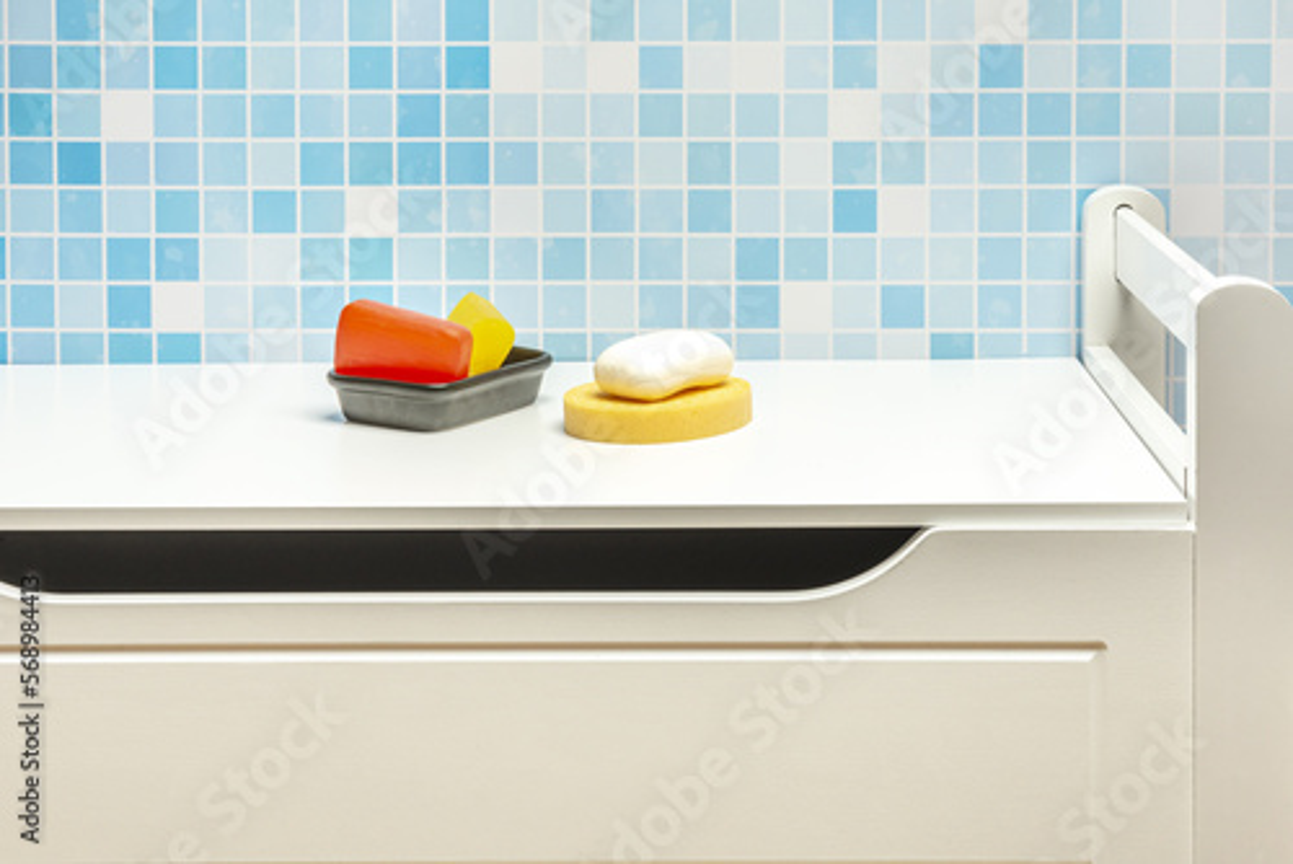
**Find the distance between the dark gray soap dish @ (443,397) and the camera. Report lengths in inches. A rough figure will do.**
approximately 63 in

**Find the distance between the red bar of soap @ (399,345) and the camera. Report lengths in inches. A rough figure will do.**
approximately 64 in

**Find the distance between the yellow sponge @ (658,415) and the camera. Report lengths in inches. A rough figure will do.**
approximately 62 in

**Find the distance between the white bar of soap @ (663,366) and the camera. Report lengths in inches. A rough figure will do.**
approximately 62 in

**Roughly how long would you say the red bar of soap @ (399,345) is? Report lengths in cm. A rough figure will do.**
approximately 8 cm

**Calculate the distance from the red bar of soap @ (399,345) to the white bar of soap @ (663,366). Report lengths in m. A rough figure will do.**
approximately 0.17 m

